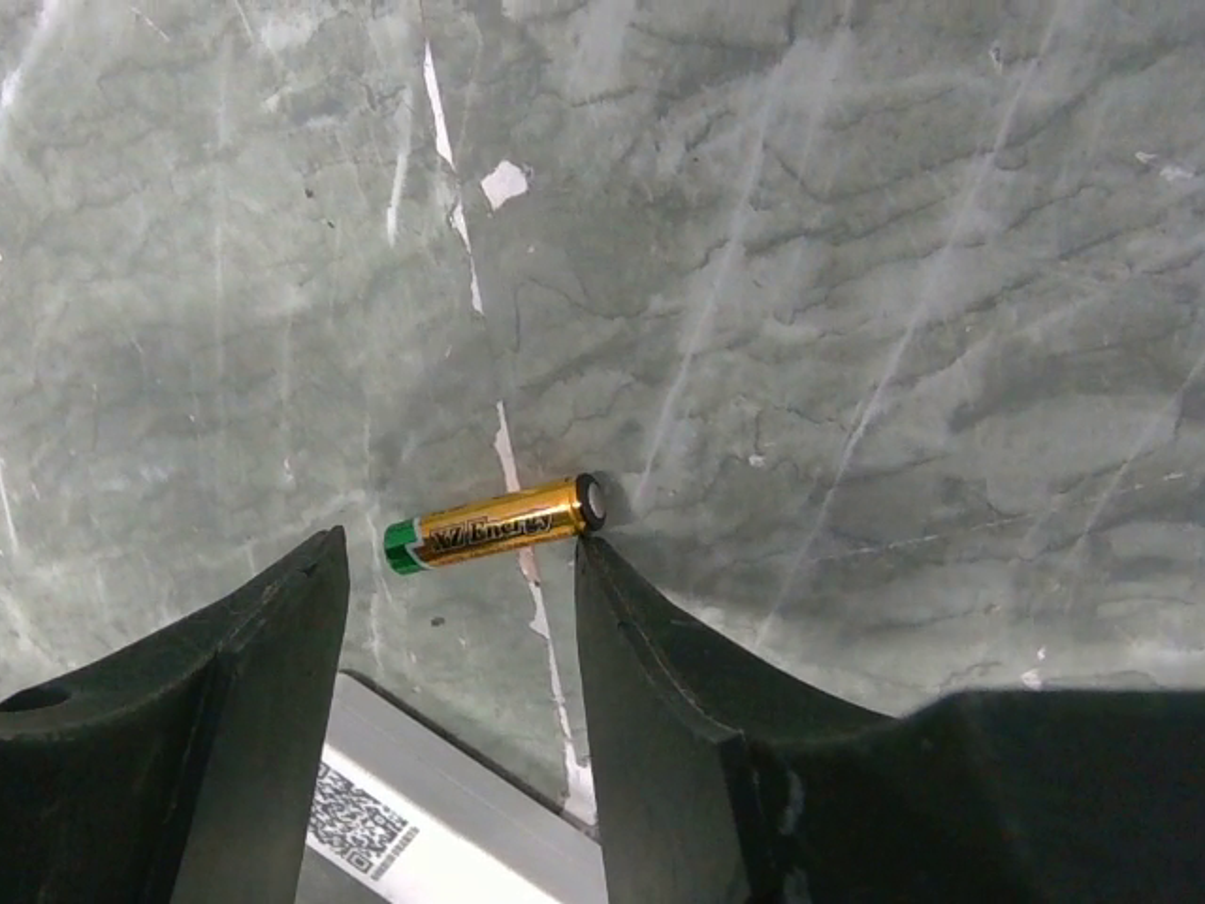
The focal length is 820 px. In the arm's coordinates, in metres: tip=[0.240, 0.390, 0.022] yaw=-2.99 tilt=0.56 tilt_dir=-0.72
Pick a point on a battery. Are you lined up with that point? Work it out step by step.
Battery: at (554, 509)
Spot straight below the gripper: (464, 542)
Gap right in the image ≈ 0.017 m
Gap up in the image ≈ 0.011 m
Image right, in the arm's axes = (cos(yaw), sin(yaw)) = (cos(-2.99), sin(-2.99)) = (-0.989, -0.151)
Image up, in the arm's axes = (-sin(yaw), cos(yaw)) = (0.151, -0.989)
Move = gap right × image right + gap up × image up = 0.017 × (-0.989, -0.151) + 0.011 × (0.151, -0.989) = (-0.015, -0.013) m
Target = tip + move = (0.240, 0.390) + (-0.015, -0.013) = (0.225, 0.377) m
Distance to move = √((-0.015)² + (-0.013)²) = 0.01985 m
Lined up (within 0.02 m)? 0.01985 < 0.02, so yes
